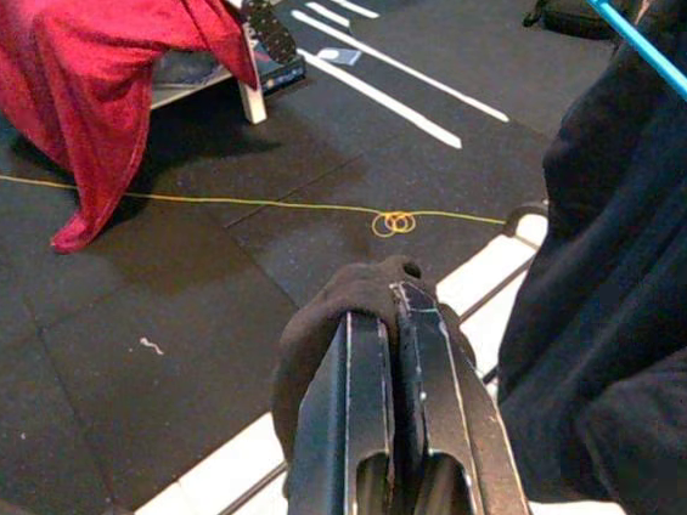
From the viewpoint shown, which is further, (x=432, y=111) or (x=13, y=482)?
(x=432, y=111)

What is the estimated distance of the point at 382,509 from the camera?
0.207ft

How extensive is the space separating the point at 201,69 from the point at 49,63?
397 millimetres

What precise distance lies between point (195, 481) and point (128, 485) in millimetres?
112

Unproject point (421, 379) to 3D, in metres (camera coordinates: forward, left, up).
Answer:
(0.073, -0.011, -0.018)

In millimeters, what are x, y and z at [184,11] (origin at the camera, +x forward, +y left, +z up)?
(1053, 345, 533)

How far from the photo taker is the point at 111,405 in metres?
0.928

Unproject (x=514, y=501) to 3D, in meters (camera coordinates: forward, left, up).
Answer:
(0.062, -0.021, -0.030)

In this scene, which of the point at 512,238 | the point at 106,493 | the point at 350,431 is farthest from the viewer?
the point at 512,238

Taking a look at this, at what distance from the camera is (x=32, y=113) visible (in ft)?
3.957

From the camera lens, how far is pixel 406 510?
0.066 meters

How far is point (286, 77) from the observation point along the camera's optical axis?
159.0 centimetres

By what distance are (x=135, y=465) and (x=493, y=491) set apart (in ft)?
3.109

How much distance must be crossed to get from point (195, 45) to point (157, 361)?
2.211ft

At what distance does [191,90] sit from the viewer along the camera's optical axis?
1.273 meters

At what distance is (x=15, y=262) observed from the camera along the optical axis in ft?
3.745

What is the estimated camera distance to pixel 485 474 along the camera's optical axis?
63 mm

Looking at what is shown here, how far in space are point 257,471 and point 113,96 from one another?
78.5 centimetres

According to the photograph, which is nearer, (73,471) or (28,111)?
(73,471)

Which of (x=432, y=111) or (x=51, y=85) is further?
(x=432, y=111)

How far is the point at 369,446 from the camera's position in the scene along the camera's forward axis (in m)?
0.064

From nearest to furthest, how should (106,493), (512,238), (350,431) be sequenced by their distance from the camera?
(350,431) → (106,493) → (512,238)

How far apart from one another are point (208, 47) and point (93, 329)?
0.654m
